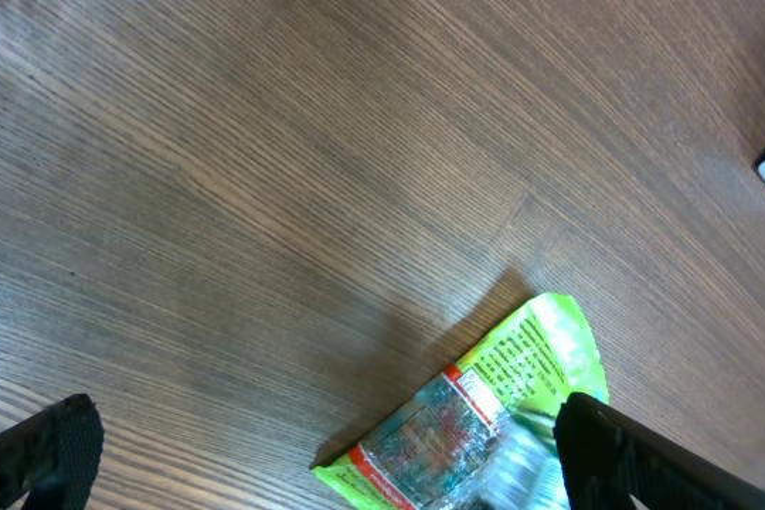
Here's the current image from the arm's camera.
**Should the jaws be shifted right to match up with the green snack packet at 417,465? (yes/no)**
Yes.

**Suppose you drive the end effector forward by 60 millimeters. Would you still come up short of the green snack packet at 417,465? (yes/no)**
Yes.

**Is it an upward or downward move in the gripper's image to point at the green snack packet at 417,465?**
Down.

